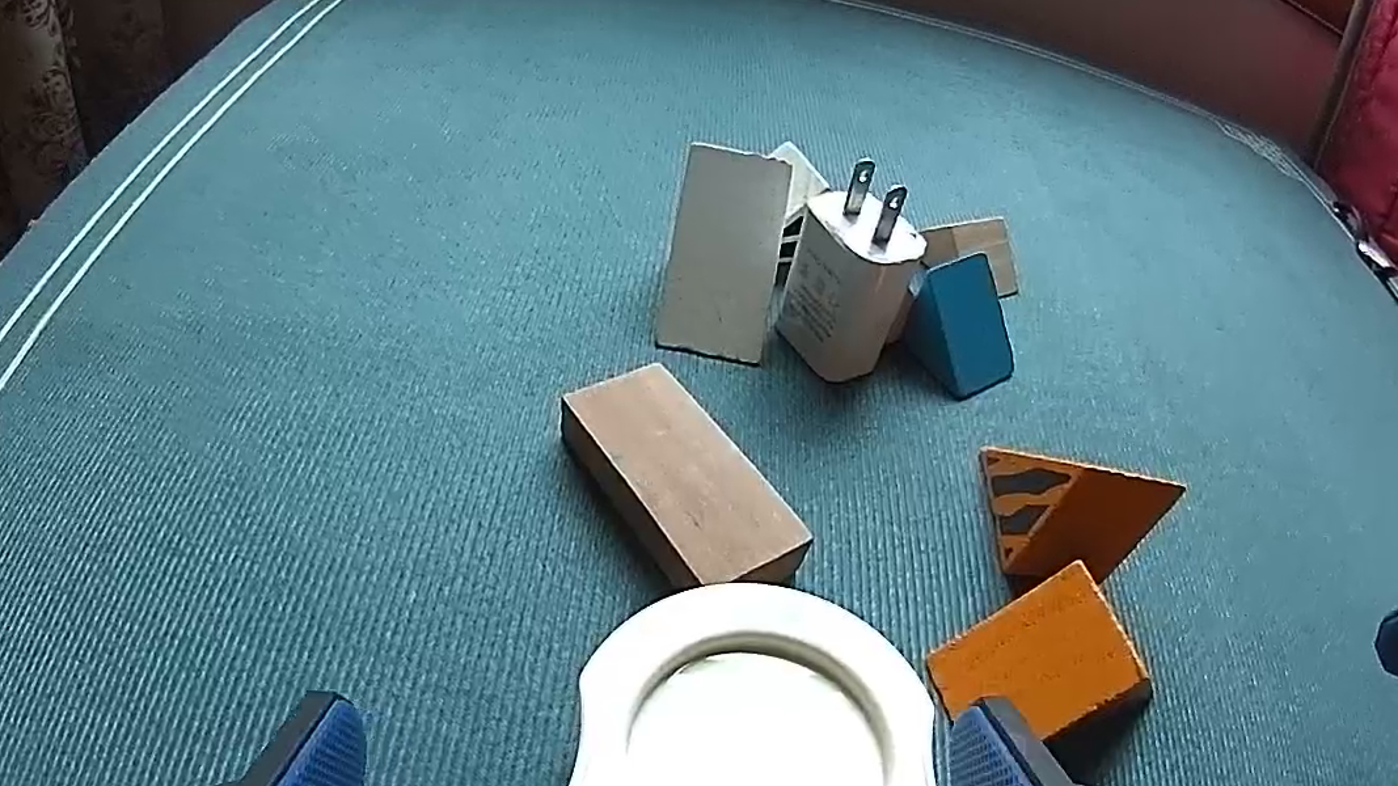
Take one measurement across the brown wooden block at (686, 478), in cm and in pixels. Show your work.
Actual span ≈ 3.1 cm
Edges: (629, 527), (731, 440)
Apparent span = √((731 − 629)² + (527 − 440)²) = 134 px
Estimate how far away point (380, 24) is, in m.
0.36
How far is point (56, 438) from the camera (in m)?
0.17
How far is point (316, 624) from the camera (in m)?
0.15
